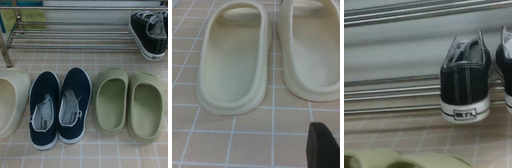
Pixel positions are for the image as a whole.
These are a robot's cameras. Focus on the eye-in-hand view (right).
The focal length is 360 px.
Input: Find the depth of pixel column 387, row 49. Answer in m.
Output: About 0.829 meters.
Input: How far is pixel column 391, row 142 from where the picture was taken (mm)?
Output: About 633 millimeters.
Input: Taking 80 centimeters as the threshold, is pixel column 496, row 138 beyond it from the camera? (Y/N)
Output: N.
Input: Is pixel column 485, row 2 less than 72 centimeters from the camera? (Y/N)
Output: Y.
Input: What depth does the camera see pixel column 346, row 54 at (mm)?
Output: About 852 millimeters.
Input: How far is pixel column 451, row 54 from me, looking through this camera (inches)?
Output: About 23.7 inches.
